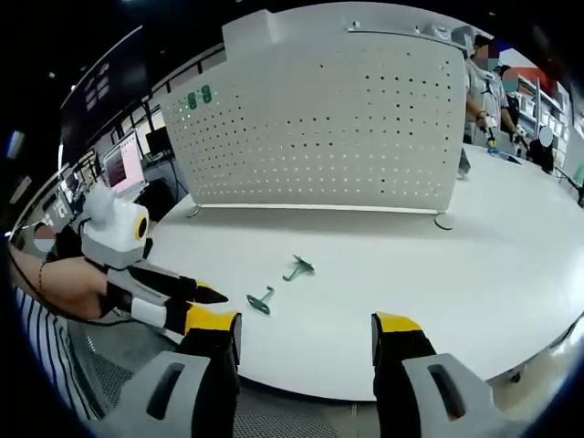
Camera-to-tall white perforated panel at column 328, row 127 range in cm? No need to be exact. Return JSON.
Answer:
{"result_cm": 33}
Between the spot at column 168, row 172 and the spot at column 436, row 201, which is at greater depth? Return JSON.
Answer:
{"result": "spot at column 168, row 172"}
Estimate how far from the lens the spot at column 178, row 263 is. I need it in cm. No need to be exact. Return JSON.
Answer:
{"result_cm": 37}
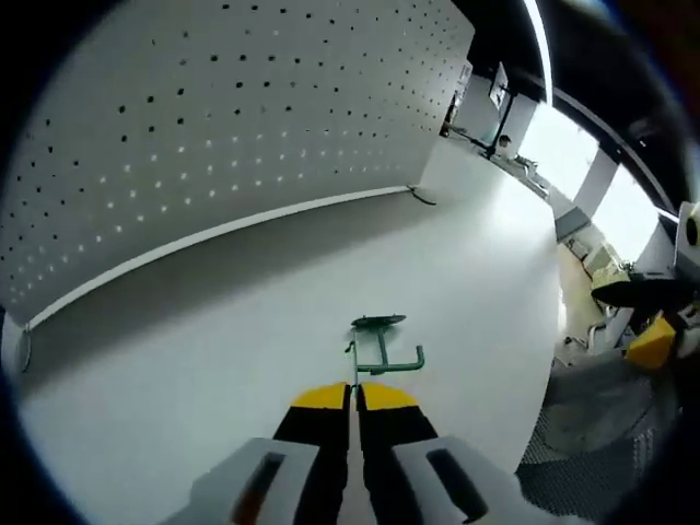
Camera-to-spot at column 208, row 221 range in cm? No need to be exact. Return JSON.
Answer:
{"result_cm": 20}
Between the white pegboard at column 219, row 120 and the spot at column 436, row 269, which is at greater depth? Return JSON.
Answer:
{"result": "spot at column 436, row 269"}
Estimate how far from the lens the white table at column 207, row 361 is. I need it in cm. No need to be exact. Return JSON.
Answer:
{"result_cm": 13}
